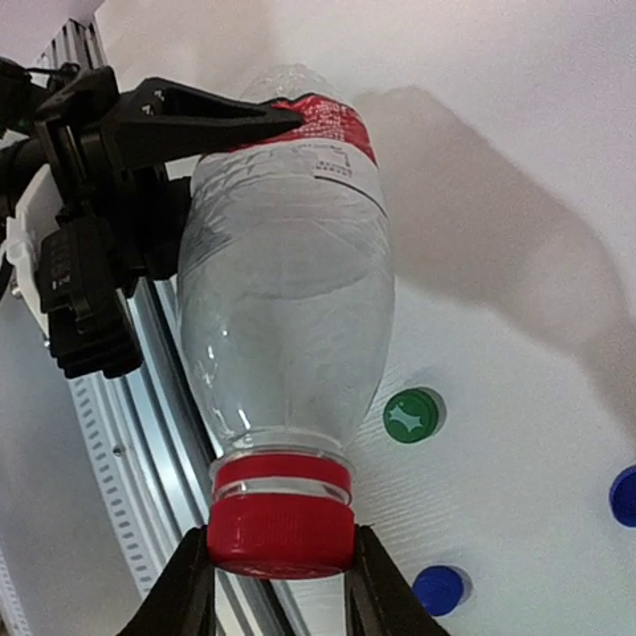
Q1. If this image were shown on a transparent display and viewed from its front, is the close bottle near (288,284) to the left or right of the green cap near (411,414)?
A1. left

Q2. Of the green cap near (411,414) or the close bottle near (288,284), which would a left-moving sweep hit last?
A2. the close bottle

